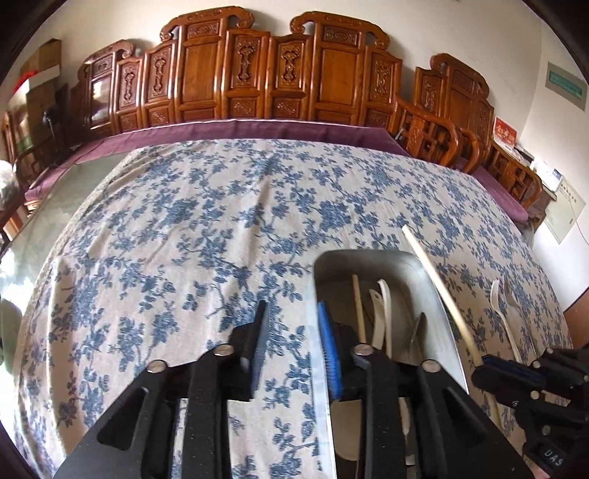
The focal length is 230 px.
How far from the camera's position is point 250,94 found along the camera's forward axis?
0.912 m

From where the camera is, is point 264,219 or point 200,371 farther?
point 264,219

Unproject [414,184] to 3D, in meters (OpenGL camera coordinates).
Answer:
(0.264, 0.147, -0.434)

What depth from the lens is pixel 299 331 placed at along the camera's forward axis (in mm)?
206

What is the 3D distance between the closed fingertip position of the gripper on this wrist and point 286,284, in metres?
0.110

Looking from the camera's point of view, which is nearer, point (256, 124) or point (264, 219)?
point (264, 219)

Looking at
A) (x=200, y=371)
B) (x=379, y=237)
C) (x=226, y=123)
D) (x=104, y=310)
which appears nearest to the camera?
(x=200, y=371)

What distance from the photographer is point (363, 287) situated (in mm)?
231

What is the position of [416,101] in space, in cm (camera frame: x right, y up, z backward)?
(68.8, 83.7, -92.7)

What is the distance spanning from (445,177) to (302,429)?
650 mm

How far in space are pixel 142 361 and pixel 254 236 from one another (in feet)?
0.649

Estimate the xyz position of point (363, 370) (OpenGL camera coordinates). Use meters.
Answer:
(0.025, -0.043, -0.070)

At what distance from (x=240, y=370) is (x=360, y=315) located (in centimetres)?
14.7

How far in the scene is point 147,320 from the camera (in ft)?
0.626

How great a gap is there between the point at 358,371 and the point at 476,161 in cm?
92.0

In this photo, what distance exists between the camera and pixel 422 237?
31.7cm

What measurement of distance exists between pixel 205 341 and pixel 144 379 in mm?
141

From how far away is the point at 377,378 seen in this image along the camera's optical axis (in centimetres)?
6.1

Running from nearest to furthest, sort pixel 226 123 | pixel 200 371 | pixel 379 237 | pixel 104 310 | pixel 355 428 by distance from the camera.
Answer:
pixel 200 371 < pixel 355 428 < pixel 104 310 < pixel 379 237 < pixel 226 123

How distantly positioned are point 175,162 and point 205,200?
0.179 m

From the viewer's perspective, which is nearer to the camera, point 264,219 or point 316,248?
point 316,248

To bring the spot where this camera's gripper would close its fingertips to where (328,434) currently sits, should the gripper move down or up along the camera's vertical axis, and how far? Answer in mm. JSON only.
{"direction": "down", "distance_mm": 78}

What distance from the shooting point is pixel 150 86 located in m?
0.799

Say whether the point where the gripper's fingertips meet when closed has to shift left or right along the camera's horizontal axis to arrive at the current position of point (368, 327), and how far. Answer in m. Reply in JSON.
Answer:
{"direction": "right", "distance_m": 0.070}

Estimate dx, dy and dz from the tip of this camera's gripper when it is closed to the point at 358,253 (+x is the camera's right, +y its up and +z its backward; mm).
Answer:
(62, 32, -81)

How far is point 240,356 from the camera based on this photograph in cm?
7.7

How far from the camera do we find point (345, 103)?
3.141 feet
